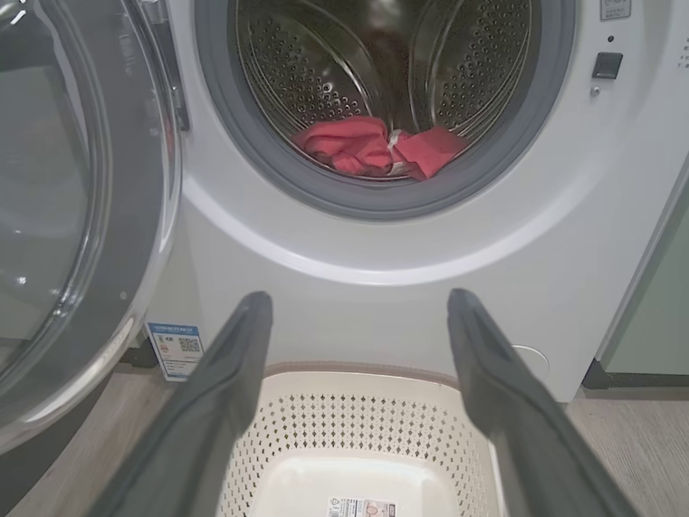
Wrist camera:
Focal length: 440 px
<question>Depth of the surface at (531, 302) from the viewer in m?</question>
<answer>0.55 m</answer>
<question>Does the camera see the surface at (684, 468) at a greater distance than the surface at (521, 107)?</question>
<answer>yes</answer>
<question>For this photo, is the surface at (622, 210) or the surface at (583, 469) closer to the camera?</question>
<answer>the surface at (583, 469)</answer>
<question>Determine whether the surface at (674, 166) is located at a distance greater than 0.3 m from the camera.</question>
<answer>yes</answer>
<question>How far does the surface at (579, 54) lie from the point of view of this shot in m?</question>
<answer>0.41 m</answer>
